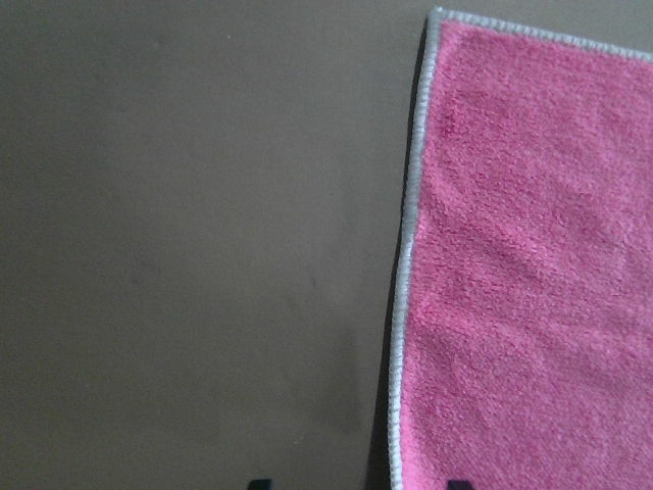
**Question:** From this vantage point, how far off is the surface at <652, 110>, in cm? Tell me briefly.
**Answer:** Maybe 23.2 cm.

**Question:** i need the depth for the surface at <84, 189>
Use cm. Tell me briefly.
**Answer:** Around 19.4 cm.

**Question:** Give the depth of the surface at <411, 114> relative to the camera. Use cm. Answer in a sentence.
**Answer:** The camera is 21.6 cm from the surface at <411, 114>.

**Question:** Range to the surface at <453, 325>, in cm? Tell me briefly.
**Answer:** 20.7 cm or so.

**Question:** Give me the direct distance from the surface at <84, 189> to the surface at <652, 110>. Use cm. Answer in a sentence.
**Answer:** That's roughly 26.6 cm.

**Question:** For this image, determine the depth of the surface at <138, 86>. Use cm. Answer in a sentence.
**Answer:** I'd estimate 20.2 cm.

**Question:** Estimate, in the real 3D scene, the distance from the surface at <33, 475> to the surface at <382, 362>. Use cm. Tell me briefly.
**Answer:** ~14.4 cm

